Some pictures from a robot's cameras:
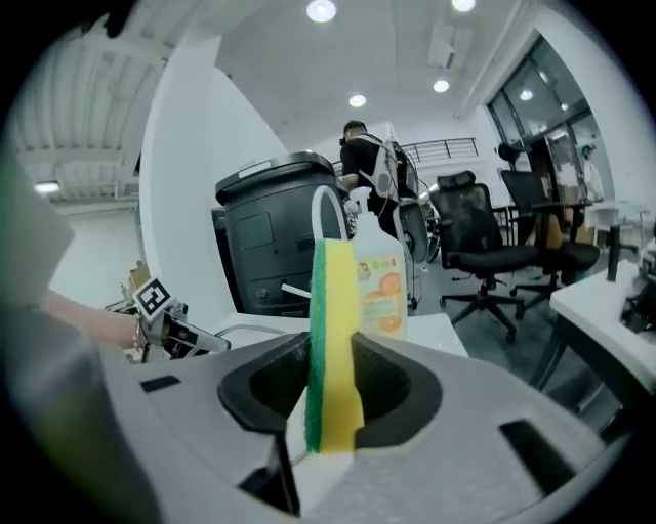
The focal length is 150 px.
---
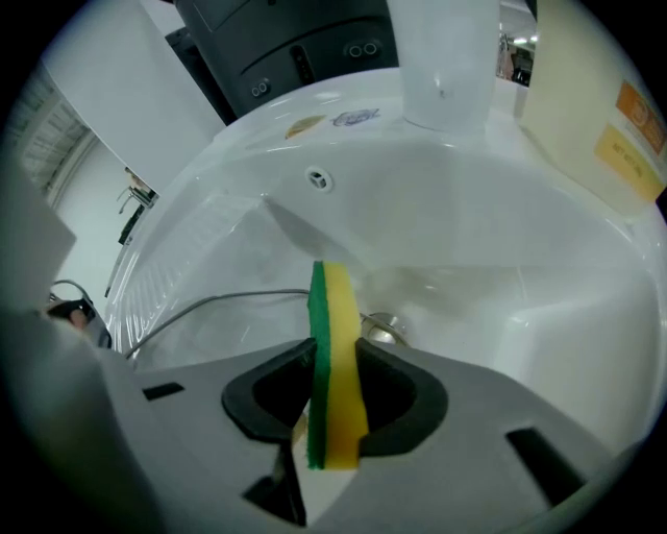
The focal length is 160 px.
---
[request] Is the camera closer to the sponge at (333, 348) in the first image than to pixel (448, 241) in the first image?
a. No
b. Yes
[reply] b
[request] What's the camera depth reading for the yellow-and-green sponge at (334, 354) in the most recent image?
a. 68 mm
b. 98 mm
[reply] b
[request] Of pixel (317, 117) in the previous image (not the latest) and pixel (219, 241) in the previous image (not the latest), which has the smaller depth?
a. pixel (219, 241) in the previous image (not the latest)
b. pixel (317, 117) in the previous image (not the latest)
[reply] a
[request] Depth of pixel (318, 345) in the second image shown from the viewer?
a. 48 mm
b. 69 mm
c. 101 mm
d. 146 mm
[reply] c
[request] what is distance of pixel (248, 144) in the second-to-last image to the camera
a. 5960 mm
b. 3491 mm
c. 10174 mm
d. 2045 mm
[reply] d
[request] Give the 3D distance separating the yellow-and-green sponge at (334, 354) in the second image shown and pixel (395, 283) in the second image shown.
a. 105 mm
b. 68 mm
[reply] a
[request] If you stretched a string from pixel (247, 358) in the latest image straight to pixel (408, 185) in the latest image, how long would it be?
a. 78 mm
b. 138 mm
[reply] b
